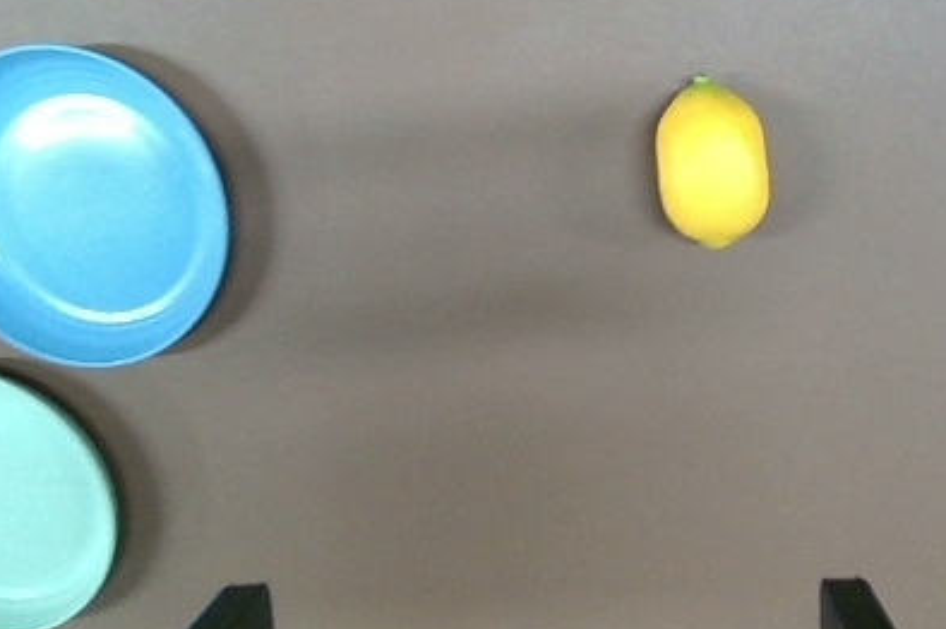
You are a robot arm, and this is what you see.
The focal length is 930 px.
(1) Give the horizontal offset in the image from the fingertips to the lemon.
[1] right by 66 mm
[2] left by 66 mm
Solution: 1
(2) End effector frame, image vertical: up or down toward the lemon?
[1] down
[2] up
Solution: 2
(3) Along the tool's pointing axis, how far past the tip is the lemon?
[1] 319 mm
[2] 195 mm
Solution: 1
